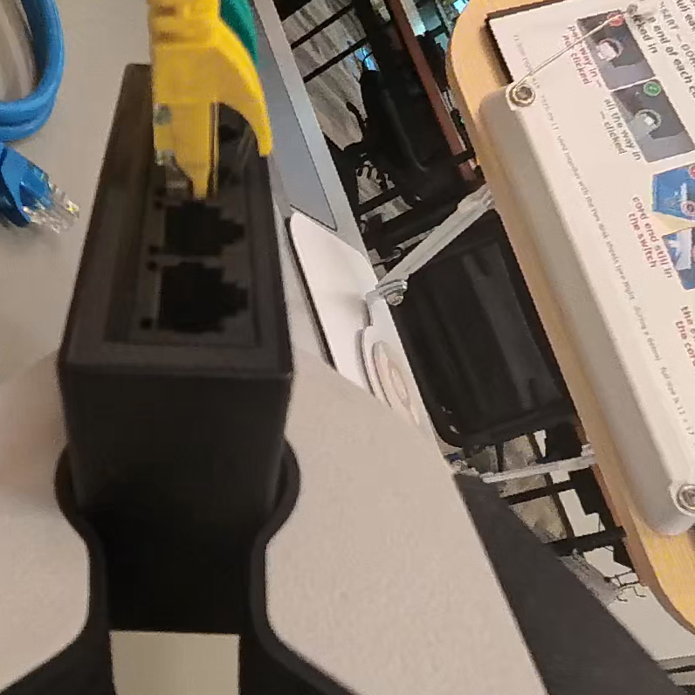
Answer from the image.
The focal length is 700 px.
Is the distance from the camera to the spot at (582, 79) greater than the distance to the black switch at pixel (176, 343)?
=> Yes
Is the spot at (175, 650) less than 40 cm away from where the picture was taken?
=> Yes
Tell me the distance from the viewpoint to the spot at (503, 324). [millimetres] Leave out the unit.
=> 1797
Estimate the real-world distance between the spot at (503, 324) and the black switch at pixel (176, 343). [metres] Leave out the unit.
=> 1.760
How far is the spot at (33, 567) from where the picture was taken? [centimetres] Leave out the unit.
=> 7.1
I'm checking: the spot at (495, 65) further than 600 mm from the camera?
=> No
